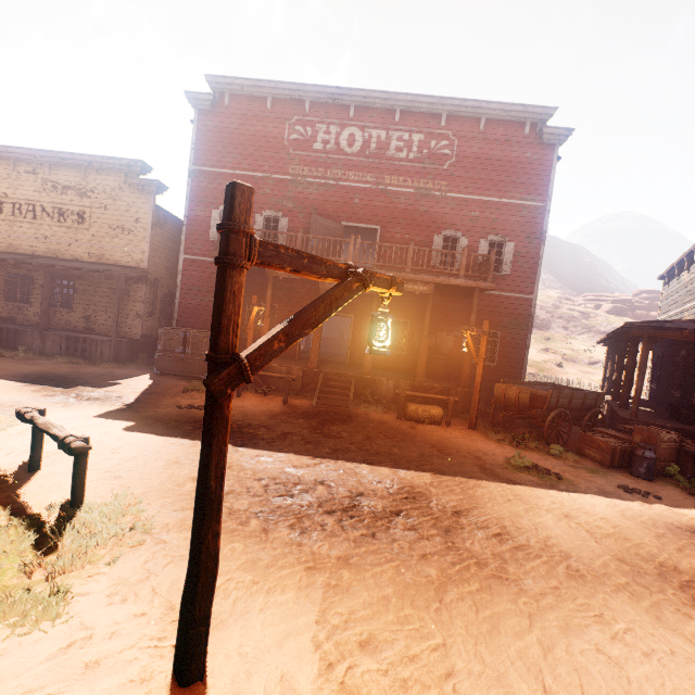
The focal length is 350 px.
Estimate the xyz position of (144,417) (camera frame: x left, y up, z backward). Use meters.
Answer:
(4.67, -1.62, -8.02)

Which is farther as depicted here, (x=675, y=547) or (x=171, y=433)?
(x=171, y=433)

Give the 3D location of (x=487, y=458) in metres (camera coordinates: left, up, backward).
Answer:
(-3.24, -2.58, -8.06)

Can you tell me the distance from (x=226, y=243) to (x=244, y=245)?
0.12m

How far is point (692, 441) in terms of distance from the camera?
8336 mm

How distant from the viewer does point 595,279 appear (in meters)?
71.6

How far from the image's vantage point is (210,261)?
52.0 ft

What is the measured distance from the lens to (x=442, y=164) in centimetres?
1521

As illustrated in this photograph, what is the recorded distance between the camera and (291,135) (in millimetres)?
15469

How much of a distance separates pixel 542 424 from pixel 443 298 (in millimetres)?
7137

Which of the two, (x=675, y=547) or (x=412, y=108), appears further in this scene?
(x=412, y=108)

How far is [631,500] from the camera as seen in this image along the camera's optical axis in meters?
6.68

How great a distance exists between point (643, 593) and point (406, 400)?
8933 millimetres

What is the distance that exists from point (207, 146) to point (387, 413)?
559 inches

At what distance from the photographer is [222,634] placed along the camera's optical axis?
2801 mm

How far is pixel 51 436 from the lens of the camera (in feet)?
13.8

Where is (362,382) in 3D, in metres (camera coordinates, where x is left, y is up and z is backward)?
(-0.55, -1.32, -13.00)

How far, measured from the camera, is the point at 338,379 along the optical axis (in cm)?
1312

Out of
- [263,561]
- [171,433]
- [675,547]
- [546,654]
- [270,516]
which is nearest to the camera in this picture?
[546,654]

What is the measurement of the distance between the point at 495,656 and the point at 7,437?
7.87 meters

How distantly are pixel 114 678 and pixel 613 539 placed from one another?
6.14m

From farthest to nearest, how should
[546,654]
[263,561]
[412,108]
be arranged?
[412,108]
[263,561]
[546,654]

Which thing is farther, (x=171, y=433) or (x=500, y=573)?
(x=171, y=433)
